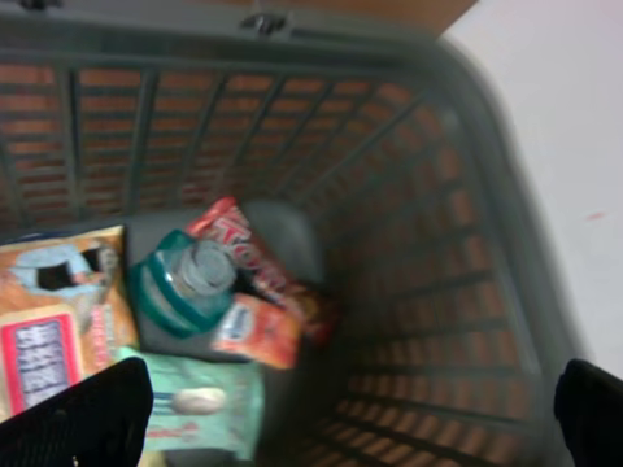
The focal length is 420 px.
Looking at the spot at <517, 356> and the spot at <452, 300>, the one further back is the spot at <452, 300>.
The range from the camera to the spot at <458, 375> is 31.8 centimetres.
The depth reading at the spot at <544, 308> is 25.7 centimetres.
